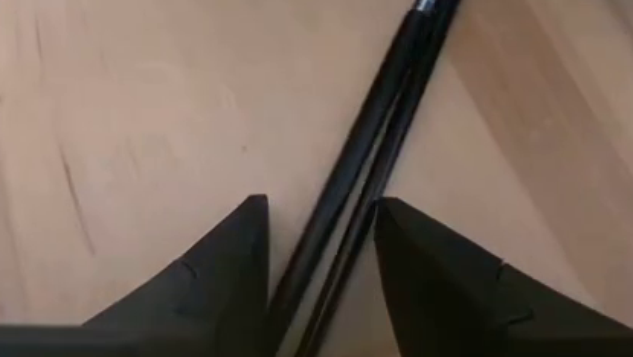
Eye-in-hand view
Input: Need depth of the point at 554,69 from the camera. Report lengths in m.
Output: About 0.128 meters
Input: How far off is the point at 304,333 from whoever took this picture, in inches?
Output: About 4.1 inches
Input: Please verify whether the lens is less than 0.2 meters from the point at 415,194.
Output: Yes
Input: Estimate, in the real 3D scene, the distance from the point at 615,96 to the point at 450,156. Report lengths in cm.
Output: About 4.7 centimeters
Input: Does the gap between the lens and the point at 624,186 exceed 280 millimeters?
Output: No
